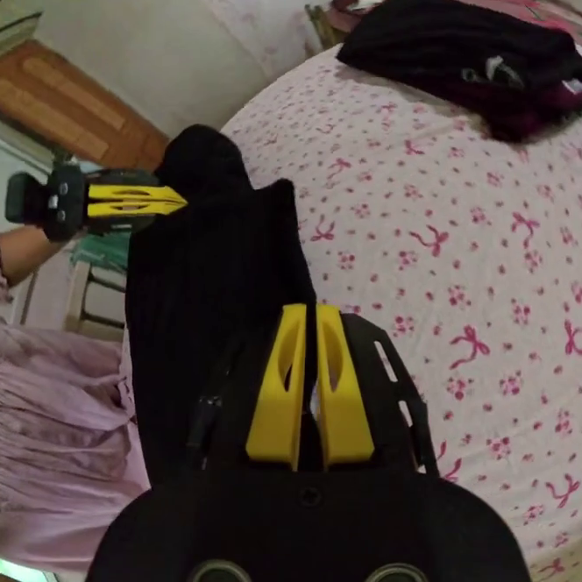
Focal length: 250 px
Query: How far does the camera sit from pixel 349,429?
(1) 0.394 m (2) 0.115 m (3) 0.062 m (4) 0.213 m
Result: 3
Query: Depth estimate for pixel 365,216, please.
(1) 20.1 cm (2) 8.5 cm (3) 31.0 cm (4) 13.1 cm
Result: 1
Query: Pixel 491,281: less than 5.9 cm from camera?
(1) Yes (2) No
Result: 2
